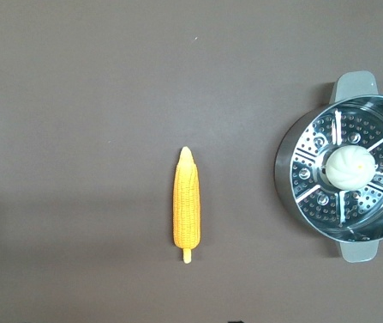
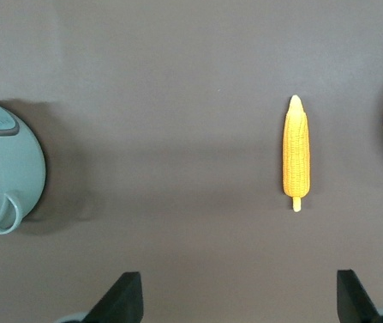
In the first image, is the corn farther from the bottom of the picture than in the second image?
no
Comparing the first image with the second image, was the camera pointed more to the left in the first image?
no
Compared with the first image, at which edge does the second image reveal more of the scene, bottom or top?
bottom
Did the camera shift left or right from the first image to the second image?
left
